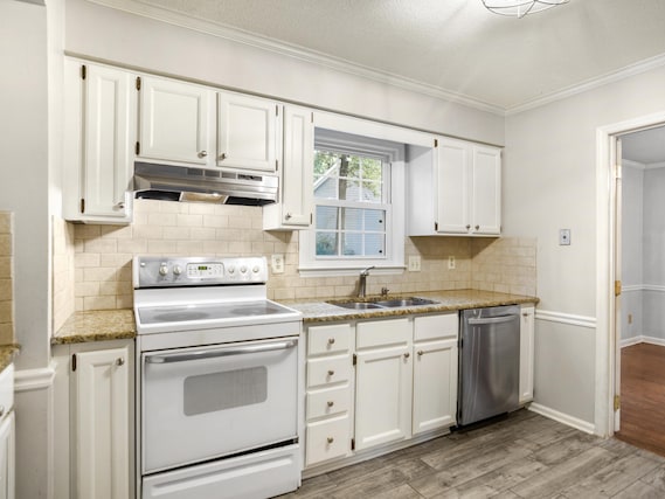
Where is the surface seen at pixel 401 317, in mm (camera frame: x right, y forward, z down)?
(426, 2427, 417)

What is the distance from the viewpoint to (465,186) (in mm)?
3176

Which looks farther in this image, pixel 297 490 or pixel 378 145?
pixel 378 145

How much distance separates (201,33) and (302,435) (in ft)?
7.31

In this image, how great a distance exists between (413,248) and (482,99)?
1.30m

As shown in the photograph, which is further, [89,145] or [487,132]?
[487,132]

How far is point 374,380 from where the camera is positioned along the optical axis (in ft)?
7.67

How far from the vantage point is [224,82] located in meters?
2.22

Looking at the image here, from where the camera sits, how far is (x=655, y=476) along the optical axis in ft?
7.23

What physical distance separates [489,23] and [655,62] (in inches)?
47.7

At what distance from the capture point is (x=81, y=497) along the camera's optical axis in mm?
1673

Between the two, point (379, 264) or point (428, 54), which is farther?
point (379, 264)

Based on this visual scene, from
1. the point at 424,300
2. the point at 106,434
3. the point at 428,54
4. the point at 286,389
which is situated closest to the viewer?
the point at 106,434

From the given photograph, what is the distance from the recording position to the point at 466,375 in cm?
269

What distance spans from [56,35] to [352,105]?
1610 mm

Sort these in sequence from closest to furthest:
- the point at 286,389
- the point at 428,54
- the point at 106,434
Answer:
the point at 106,434, the point at 286,389, the point at 428,54

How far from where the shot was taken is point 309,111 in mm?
2492

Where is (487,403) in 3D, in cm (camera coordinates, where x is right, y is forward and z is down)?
(110, 278, 109)

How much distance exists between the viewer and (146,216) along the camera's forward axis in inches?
90.4

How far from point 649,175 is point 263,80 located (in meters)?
5.55

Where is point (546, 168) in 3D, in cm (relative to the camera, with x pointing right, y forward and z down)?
(167, 307, -63)

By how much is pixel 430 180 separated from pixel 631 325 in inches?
164

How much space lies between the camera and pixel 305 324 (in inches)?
83.6
